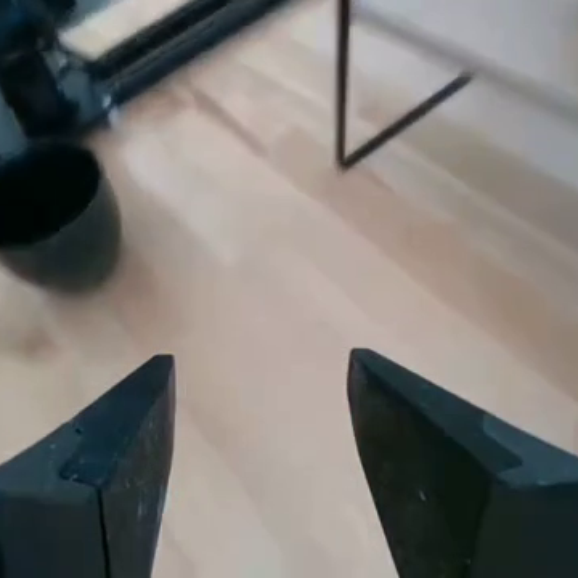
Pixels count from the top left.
the black mug at (40,211) less than 17 cm from the end effector fingertips
no
